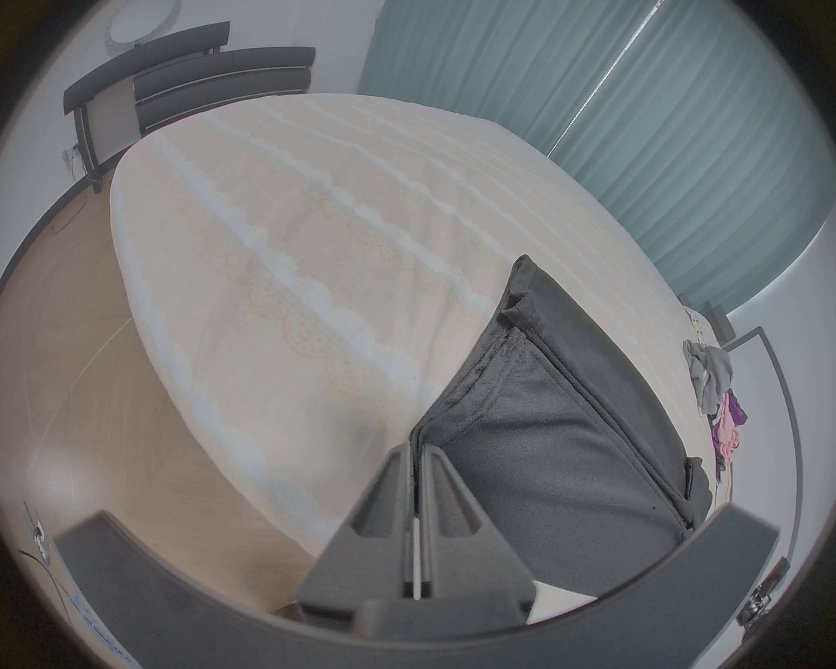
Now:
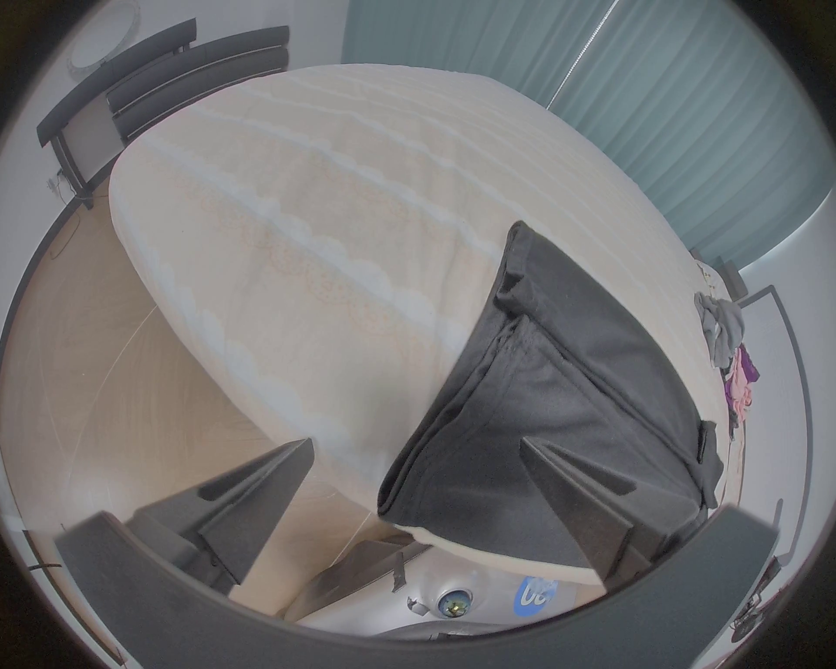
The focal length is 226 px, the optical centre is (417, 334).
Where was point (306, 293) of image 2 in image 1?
[282, 342]
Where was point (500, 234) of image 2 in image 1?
[495, 288]
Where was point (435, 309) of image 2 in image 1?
[419, 371]
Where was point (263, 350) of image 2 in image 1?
[230, 399]
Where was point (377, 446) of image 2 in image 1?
[344, 516]
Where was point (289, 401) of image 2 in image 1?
[253, 459]
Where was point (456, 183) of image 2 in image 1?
[455, 231]
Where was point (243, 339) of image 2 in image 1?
[210, 383]
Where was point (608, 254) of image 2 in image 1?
[602, 309]
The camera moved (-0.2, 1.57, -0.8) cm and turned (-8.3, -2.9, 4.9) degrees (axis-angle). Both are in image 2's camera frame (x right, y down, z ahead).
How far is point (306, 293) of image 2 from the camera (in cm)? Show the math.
Same point in image 1: (282, 342)
Lens distortion: too large to triangulate
Depth ≈ 11.1 cm
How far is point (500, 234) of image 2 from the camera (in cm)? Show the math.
Same point in image 1: (495, 288)
Lens distortion: too large to triangulate
Depth ≈ 16.6 cm
